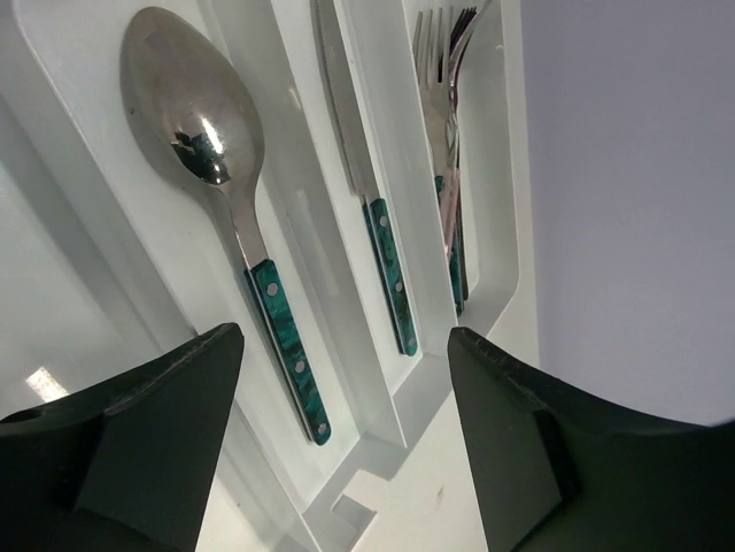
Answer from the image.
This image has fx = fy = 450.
So how far is point (x=216, y=430) from point (x=193, y=435)? Use millimetres. Reply in plain English.
Measured point to point, point (x=216, y=430) and point (x=193, y=435) are 17 mm apart.
So how far is point (x=165, y=327) from point (x=132, y=150)? Use millimetres. Reply in plain English.
Measured point to point, point (x=165, y=327) and point (x=132, y=150) are 65 mm apart.
So how far is point (x=80, y=136) from point (x=120, y=362)? Use millimetres. Reply in plain English.
Measured point to point, point (x=80, y=136) and point (x=120, y=362) are 77 mm apart.
